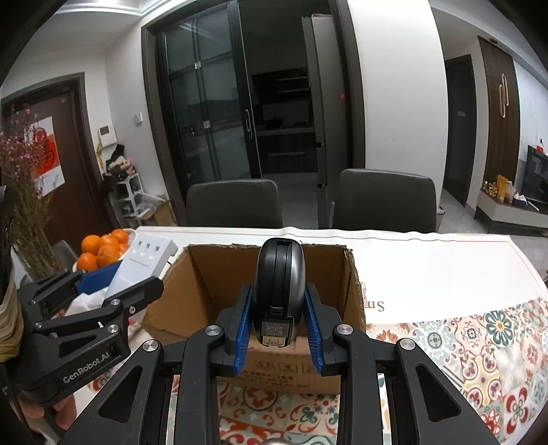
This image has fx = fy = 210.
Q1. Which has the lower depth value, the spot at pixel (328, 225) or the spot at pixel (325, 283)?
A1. the spot at pixel (325, 283)

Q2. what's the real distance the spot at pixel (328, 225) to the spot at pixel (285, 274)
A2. 174.7 centimeters

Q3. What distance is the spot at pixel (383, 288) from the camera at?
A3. 36.6 centimeters

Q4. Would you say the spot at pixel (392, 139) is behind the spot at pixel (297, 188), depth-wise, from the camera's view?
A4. nope

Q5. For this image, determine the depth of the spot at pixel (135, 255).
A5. 15.4 centimeters

